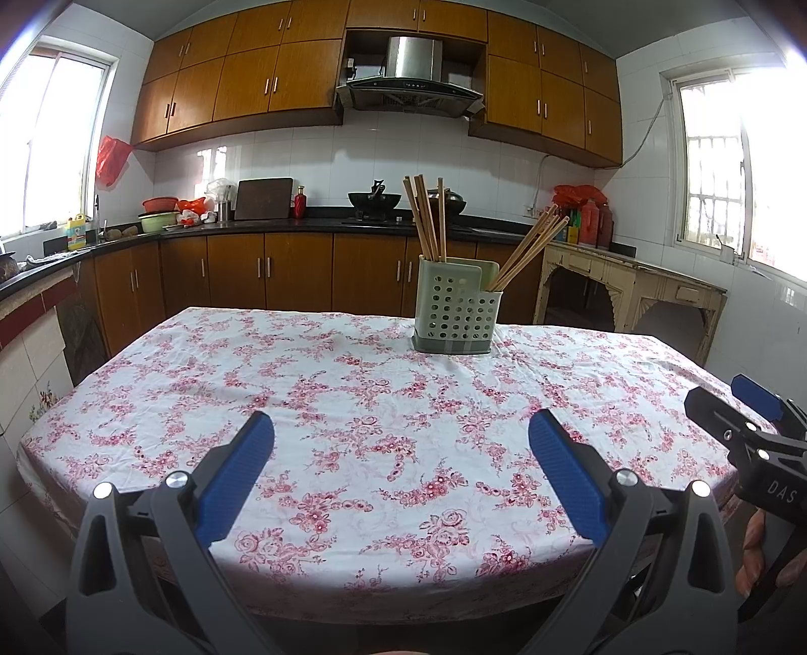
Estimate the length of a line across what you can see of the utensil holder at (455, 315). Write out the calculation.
Physical span ≈ 12.9 cm
Opposite edges: (416, 303), (497, 310)
Span in the image = √((497 - 416)² + (310 - 303)²) = 81 px
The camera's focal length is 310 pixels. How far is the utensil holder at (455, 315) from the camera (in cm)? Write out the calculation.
Depth = focal length · physical span / span in the image = 310 · 12.9 / 81 = 49.4 cm
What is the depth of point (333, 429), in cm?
29.2
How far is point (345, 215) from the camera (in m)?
1.971
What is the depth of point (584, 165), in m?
1.925
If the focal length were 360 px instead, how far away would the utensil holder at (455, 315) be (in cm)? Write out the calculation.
Depth = focal length · physical span / span in the image = 360 · 12.9 / 81 = 57.3 cm
